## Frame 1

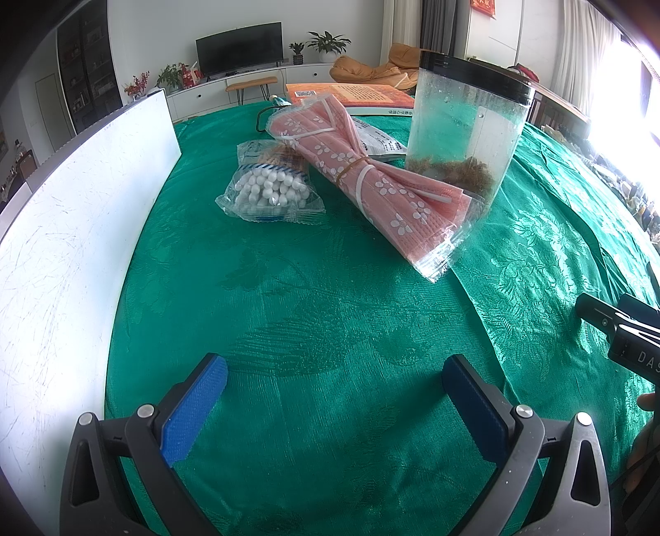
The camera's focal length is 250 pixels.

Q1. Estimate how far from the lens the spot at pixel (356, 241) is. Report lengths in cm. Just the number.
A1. 16.3

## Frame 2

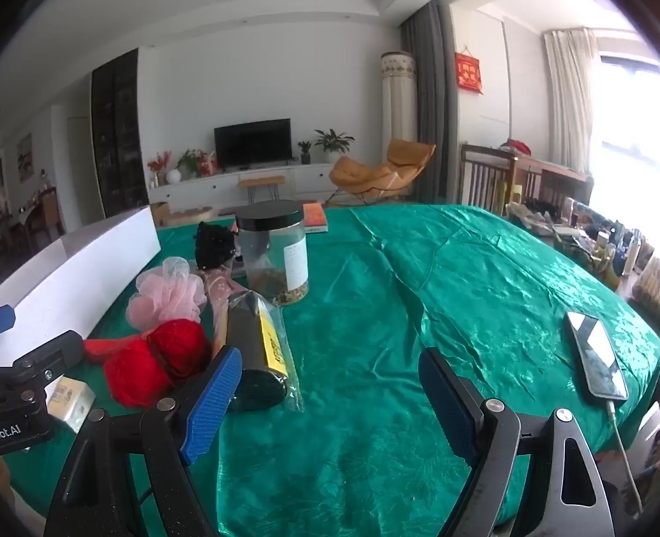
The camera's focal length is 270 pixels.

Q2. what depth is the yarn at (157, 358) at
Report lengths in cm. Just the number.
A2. 19.0

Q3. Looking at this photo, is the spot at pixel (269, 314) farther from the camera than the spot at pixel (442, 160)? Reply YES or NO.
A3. NO

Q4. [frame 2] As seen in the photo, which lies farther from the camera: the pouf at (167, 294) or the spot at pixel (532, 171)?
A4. spot at pixel (532, 171)

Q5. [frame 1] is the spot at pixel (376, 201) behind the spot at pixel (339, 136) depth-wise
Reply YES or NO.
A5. NO

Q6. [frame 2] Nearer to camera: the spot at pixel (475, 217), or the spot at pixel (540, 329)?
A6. spot at pixel (540, 329)

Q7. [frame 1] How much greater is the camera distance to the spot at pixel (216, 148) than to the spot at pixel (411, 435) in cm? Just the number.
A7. 16.7

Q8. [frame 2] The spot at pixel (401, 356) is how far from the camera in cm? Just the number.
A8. 24.7

